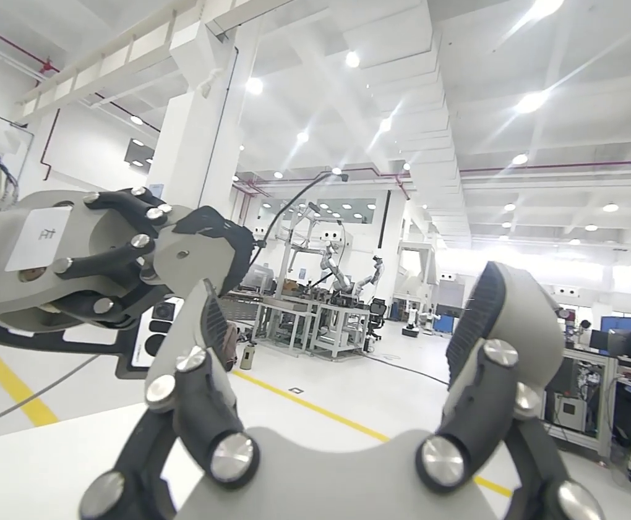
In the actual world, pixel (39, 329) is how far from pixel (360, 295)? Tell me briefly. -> The distance separating pixel (39, 329) and pixel (360, 295) is roughly 493 centimetres.
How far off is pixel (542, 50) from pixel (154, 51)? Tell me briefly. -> As the crow flies, pixel (154, 51) to pixel (542, 50) is 534 centimetres.
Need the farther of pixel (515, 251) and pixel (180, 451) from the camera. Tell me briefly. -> Of the two, pixel (515, 251) and pixel (180, 451), the farther is pixel (515, 251).
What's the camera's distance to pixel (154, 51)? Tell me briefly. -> Pixel (154, 51) appears at a camera distance of 442 centimetres.
